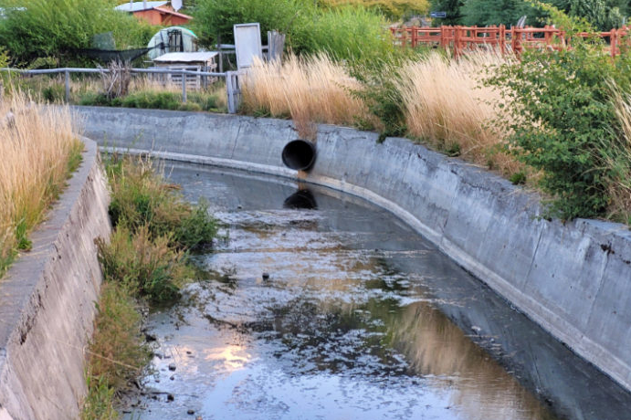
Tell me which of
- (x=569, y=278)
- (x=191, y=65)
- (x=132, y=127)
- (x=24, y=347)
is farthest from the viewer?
(x=191, y=65)

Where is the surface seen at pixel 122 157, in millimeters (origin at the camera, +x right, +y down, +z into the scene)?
(-2736, -746, 13807)

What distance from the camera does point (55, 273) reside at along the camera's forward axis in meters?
6.77

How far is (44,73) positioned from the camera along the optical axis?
2920 cm

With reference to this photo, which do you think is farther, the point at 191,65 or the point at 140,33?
the point at 140,33

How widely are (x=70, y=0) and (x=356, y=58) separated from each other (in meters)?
14.8

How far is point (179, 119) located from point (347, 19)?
372 inches

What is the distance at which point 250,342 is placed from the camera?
29.6 ft

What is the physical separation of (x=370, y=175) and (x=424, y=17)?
197 ft

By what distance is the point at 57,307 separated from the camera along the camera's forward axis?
6452mm

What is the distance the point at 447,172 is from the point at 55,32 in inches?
914

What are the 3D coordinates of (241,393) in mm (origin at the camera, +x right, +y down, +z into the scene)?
(-591, 1464, 7788)

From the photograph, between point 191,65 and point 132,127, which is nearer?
point 132,127

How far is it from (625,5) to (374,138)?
29990 millimetres

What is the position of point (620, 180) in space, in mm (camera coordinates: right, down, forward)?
(2769, -270, 8844)

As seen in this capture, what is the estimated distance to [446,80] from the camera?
15.1m

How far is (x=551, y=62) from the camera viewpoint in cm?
987

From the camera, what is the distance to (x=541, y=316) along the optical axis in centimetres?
952

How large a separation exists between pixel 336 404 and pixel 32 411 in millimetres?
3140

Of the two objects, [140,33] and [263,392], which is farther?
[140,33]

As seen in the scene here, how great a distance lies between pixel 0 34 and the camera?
111ft

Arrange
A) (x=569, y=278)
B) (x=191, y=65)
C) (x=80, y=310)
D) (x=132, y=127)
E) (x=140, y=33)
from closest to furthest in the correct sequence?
(x=80, y=310)
(x=569, y=278)
(x=132, y=127)
(x=191, y=65)
(x=140, y=33)

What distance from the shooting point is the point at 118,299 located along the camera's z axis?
8.72 metres
